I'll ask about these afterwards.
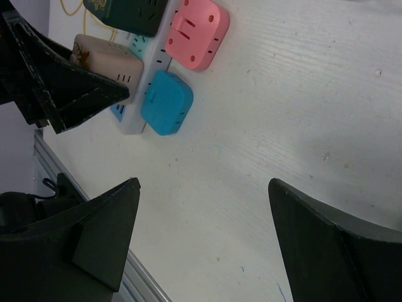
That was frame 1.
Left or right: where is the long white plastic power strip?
left

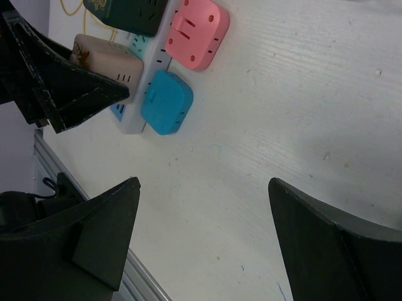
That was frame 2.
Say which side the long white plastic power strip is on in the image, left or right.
left

